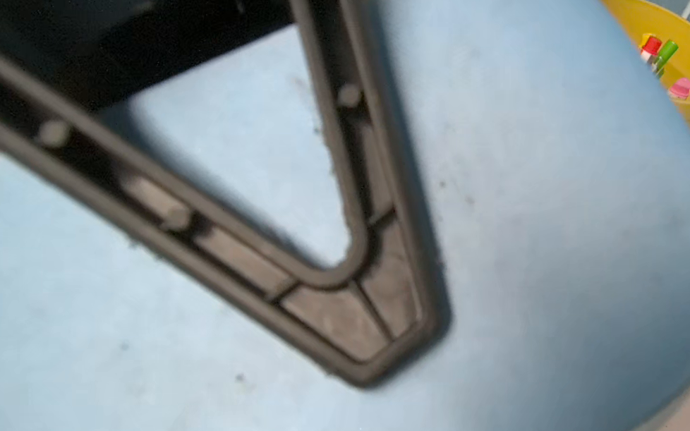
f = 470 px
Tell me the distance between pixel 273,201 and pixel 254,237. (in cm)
roughly 0.6 cm
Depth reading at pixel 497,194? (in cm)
roughly 7.2 cm
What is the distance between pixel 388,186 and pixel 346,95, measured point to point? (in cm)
roughly 1.4 cm
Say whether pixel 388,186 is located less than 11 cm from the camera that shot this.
yes
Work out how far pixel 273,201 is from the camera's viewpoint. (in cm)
roughly 7.5 cm
